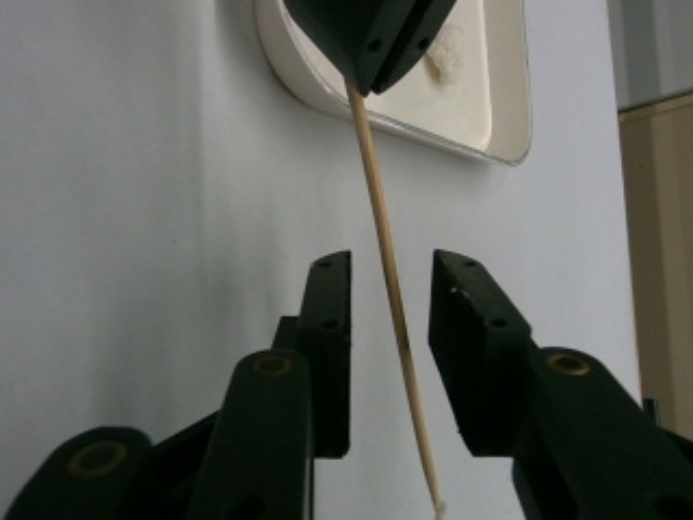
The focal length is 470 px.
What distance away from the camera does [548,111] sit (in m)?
0.29

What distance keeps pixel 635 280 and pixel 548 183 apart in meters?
1.11

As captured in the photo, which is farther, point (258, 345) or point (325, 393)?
point (258, 345)

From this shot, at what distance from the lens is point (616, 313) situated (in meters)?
0.36

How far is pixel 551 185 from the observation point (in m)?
0.28

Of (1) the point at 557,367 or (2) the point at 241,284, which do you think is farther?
(2) the point at 241,284

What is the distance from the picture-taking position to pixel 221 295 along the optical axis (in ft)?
0.38

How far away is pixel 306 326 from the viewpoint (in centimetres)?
6.9

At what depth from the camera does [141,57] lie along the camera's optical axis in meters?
0.11

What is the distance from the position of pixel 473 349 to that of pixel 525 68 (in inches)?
7.52

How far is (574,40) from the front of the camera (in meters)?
0.34

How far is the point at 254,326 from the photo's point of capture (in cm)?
12.3

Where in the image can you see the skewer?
(384, 237)

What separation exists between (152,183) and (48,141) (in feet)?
0.07

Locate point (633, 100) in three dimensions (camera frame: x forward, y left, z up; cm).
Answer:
(125.9, -77.9, 43.2)

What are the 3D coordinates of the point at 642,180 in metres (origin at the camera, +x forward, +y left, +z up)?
(1.202, -0.765, 0.205)

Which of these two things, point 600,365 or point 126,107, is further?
point 126,107

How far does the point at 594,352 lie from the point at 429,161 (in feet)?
0.68
